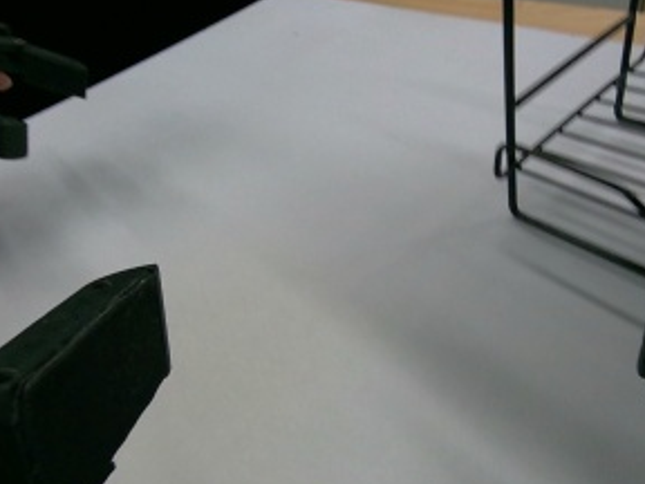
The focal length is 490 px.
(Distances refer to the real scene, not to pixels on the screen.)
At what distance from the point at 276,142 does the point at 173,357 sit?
18.6cm

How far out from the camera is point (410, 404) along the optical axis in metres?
0.20

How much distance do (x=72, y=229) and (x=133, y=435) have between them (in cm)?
19.2

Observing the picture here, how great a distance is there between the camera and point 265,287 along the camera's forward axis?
10.49 inches

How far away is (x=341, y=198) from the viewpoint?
30.3 centimetres

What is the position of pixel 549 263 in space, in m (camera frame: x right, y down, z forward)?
(0.110, 0.010, 0.226)

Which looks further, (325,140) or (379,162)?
(325,140)

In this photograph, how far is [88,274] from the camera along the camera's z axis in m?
0.32

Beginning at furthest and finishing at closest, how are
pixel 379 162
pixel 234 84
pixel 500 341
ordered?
1. pixel 234 84
2. pixel 379 162
3. pixel 500 341

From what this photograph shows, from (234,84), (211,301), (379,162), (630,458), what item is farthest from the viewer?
(234,84)

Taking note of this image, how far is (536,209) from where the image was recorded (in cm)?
25.3

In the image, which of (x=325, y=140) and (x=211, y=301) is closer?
(x=211, y=301)

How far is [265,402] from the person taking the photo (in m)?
0.22

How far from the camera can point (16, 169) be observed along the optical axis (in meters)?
0.46

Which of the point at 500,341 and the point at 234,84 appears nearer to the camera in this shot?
the point at 500,341

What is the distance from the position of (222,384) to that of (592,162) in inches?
9.16

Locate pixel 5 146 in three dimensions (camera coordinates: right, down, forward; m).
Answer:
(-0.174, -0.052, 0.279)

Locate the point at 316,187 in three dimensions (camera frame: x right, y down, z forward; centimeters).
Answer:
(-0.3, -3.6, 31.9)

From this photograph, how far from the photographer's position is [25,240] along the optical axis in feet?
1.20

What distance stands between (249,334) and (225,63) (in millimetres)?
361

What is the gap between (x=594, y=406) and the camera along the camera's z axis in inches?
6.87

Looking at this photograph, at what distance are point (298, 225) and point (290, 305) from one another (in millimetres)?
62

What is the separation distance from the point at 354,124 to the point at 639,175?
0.629 ft
